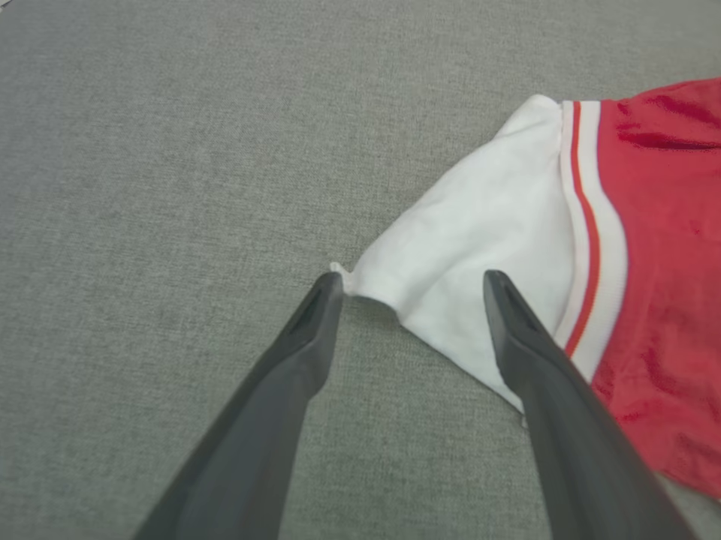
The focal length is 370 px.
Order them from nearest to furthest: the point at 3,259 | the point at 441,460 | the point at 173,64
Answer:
the point at 441,460
the point at 3,259
the point at 173,64

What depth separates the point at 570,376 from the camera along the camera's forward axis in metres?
0.069

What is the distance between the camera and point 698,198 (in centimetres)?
13.9

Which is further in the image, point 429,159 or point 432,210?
point 429,159

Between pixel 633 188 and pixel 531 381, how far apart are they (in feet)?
0.398

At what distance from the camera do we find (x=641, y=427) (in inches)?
4.65

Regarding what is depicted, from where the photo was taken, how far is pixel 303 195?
0.504ft

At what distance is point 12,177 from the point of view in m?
0.161

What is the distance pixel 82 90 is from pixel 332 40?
124 mm

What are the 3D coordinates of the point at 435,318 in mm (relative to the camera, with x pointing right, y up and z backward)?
(27, -17, -130)

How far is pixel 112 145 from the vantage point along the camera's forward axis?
0.165m

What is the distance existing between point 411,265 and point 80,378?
0.383 feet

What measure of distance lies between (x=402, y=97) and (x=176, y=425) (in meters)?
0.165

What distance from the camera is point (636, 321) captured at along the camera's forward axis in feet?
0.405

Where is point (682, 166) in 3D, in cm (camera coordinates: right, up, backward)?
(14.8, 4.8, -15.0)

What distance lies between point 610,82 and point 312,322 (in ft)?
0.703

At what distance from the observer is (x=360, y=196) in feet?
0.503

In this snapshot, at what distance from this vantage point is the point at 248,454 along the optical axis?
0.211ft

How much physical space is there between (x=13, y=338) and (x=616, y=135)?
0.254 metres

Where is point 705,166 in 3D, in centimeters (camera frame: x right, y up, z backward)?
(16.1, 4.9, -15.0)

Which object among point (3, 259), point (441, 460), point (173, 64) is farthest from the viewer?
point (173, 64)

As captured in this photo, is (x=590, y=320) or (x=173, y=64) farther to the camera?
(x=173, y=64)

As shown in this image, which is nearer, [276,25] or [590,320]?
[590,320]
